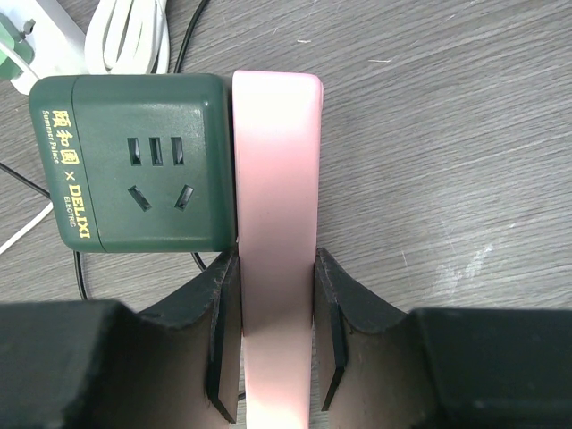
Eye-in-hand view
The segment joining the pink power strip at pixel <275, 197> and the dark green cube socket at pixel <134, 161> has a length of 1.7 inches.
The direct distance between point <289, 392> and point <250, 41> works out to 7.8 inches.
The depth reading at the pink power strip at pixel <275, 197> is 4.5 inches.
